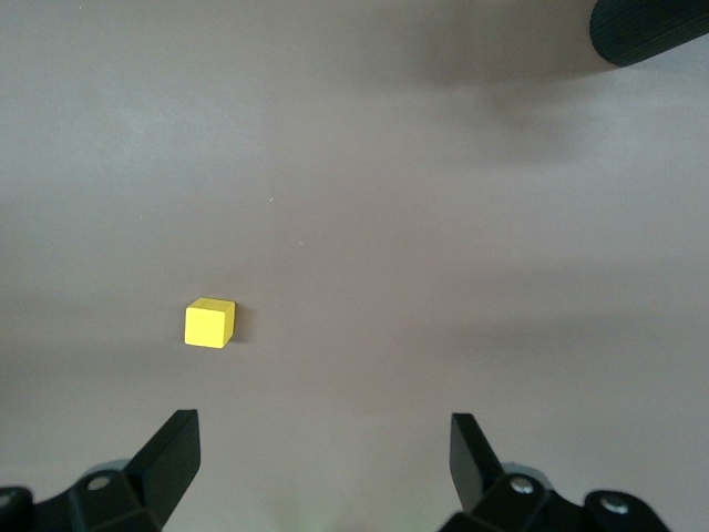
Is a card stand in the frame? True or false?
False.

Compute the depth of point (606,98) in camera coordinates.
54cm.

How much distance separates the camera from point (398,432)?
62cm.

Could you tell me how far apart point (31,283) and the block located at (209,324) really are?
27cm.

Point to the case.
Not in view.

